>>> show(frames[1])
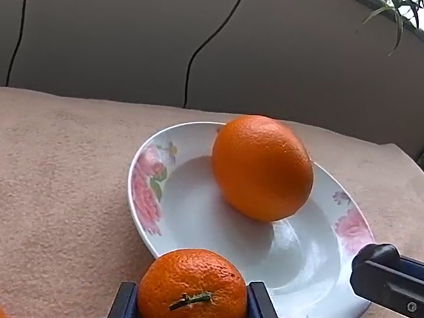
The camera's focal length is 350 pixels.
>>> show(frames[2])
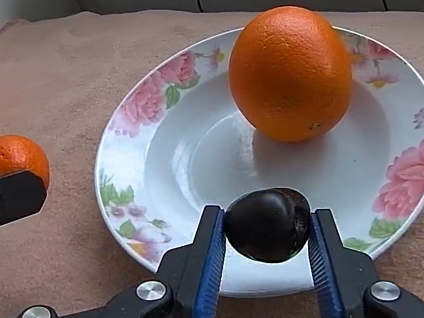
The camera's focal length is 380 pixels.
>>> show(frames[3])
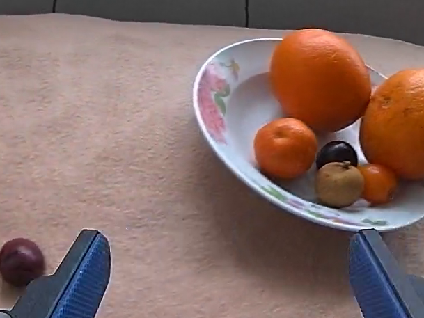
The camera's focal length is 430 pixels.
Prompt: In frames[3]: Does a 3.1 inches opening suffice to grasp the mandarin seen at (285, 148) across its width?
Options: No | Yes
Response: Yes

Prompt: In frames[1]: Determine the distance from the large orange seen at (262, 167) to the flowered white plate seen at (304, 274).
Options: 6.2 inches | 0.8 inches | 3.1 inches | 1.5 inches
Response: 3.1 inches

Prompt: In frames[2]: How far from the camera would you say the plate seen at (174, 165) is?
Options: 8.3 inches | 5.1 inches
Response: 8.3 inches

